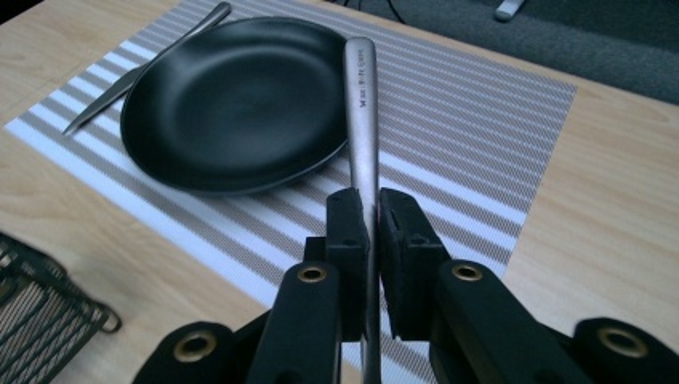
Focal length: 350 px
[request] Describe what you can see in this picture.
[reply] Your black gripper is holding a metal utensil by its handle area above a wooden table set with a striped placemat, a black plate and a knife, with a dark wire basket at the lower left.
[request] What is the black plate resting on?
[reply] A striped placemat
[request] From where this photo was taken, how far away is the striped placemat at x=481, y=120? Give it in inches.
[reply] 11.7 inches.
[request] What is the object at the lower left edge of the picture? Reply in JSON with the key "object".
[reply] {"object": "black wire basket"}
